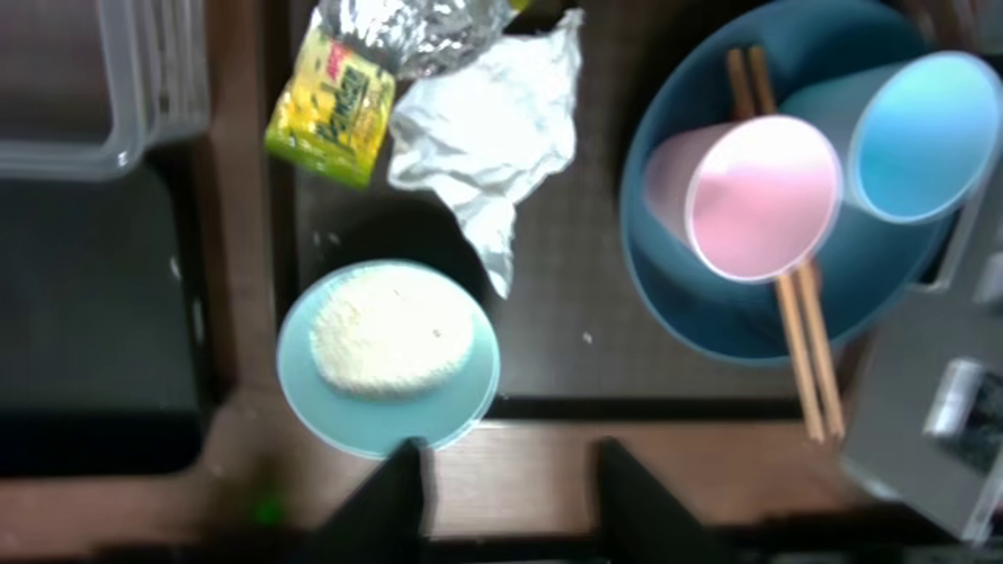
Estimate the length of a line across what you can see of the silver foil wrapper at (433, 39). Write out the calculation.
Physical size: about 8.0 cm
Endpoints: (339, 39), (496, 39)
Apparent size = 496 - 339 = 157 px
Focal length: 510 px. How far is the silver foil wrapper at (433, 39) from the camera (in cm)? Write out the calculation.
Depth = focal length * physical size / apparent size = 510 * 8.0 / 157 = 26.0 cm
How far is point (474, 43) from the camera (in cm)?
26.0
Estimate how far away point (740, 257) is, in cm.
25.5
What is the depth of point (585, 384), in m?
0.355
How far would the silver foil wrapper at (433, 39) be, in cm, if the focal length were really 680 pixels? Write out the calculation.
Depth = focal length * physical size / apparent size = 680 * 8.0 / 157 = 34.6 cm
